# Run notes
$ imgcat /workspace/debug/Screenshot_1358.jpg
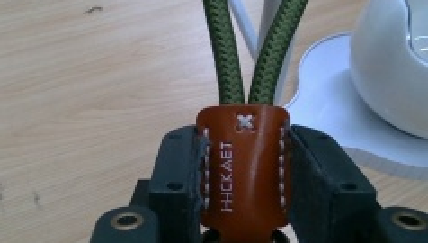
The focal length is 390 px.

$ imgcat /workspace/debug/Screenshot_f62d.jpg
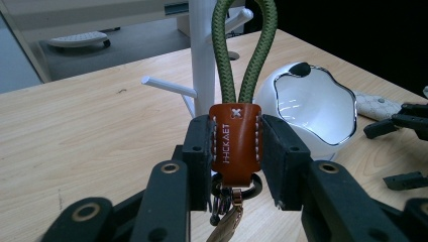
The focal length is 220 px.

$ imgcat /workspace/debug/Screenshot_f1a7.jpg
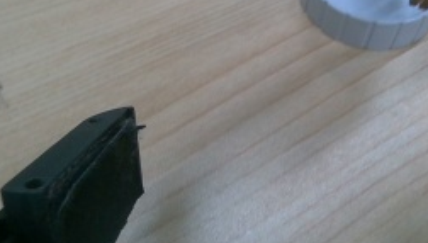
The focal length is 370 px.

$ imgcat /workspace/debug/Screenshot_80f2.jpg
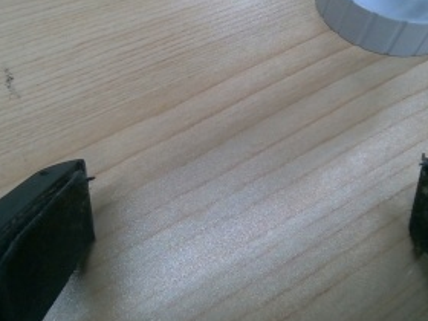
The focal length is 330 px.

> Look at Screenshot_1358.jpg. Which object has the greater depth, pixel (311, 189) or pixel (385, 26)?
pixel (385, 26)
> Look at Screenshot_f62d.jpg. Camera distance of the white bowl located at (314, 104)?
about 340 mm
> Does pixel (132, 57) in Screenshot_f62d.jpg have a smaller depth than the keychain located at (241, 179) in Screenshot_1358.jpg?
no
